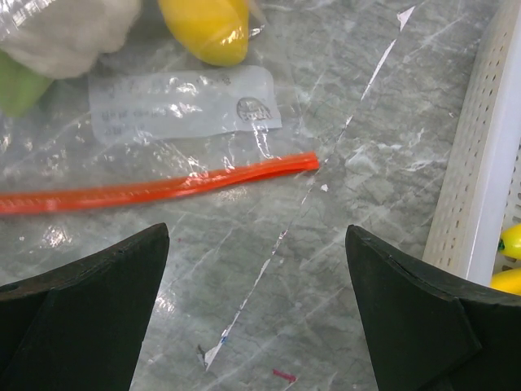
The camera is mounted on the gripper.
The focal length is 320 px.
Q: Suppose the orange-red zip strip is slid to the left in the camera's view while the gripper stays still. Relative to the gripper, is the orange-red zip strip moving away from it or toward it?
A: away from it
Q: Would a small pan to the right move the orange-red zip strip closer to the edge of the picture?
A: yes
